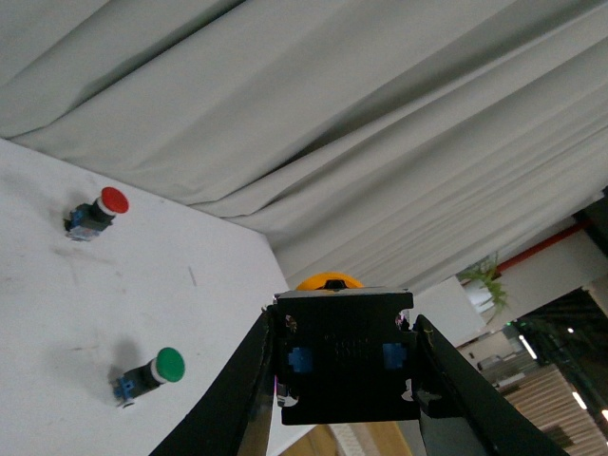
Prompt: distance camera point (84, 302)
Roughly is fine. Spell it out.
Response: seventeen inches

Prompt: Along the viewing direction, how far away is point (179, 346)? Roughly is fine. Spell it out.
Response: twenty-one inches

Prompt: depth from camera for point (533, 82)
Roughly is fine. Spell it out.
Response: thirty-two inches

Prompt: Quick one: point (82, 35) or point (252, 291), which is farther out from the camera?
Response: point (252, 291)

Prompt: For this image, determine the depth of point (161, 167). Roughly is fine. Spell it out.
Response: twenty-four inches

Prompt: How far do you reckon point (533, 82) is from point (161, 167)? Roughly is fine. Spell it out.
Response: thirty-one inches

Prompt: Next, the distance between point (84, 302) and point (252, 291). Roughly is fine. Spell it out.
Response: seventeen inches

